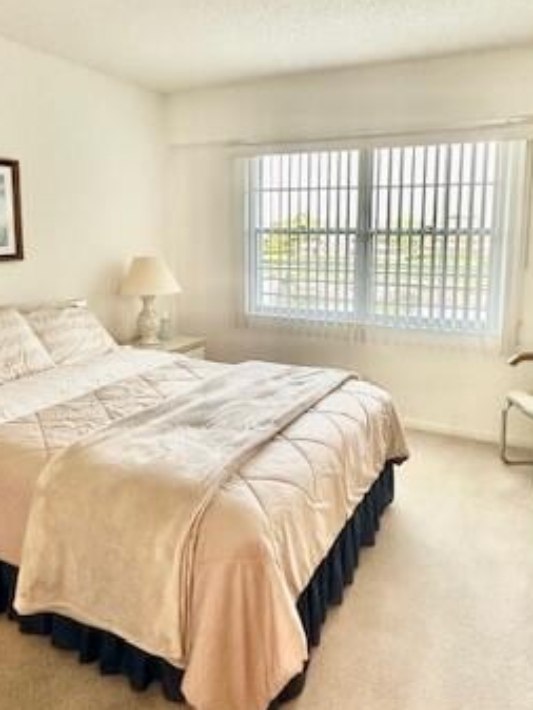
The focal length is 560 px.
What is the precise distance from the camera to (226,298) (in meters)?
4.65

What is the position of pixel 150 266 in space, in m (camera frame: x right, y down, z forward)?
(-0.85, -0.67, 4.04)

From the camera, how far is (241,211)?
4374 mm

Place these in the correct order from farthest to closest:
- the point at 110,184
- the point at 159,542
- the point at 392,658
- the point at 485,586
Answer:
the point at 110,184 → the point at 485,586 → the point at 392,658 → the point at 159,542

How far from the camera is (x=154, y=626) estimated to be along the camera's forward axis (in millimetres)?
1757

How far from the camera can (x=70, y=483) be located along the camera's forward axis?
1.94m

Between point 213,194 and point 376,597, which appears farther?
point 213,194

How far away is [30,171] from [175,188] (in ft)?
4.71

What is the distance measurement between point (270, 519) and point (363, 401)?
1082 mm

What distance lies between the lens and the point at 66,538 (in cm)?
191

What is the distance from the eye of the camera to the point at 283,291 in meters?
4.41

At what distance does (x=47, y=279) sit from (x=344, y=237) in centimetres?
208

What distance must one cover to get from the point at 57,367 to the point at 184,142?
2267 millimetres

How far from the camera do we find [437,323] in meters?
3.88

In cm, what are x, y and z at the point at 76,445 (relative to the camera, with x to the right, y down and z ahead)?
(-69, 31, 208)

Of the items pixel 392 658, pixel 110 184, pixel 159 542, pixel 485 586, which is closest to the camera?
pixel 159 542

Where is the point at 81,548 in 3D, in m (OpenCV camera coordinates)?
(-0.60, 0.61, 1.89)

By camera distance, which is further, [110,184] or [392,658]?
[110,184]

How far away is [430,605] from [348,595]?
0.32m

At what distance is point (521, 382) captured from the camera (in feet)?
12.2

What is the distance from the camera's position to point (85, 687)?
1953 millimetres

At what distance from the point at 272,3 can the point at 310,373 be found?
6.15 ft
